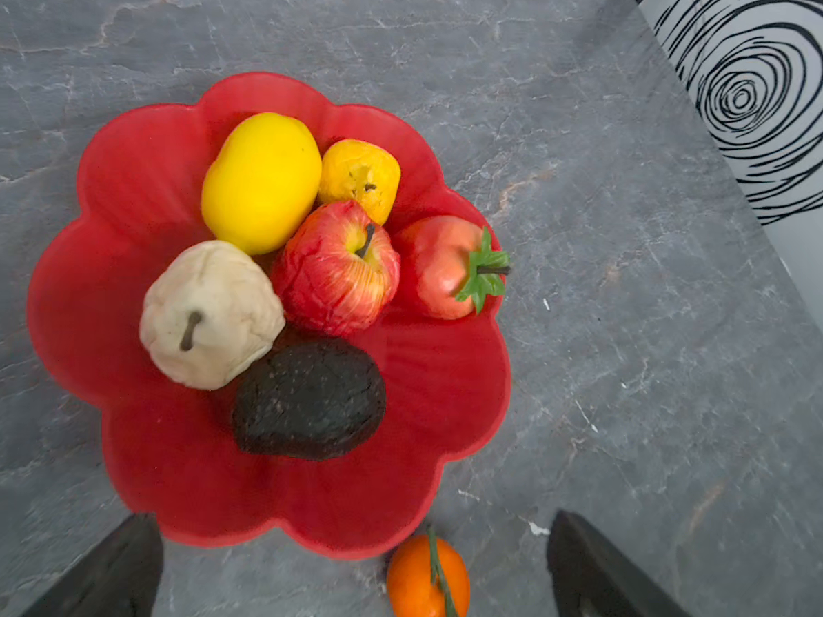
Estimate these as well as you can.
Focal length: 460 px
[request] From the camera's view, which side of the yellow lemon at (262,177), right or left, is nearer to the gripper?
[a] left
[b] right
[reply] b
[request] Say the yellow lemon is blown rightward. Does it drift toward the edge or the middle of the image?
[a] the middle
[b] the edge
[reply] a
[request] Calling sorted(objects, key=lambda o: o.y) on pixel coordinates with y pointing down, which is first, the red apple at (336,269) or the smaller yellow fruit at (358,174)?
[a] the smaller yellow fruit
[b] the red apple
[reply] a
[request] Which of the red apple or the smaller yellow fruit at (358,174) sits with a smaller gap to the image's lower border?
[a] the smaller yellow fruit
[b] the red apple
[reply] b
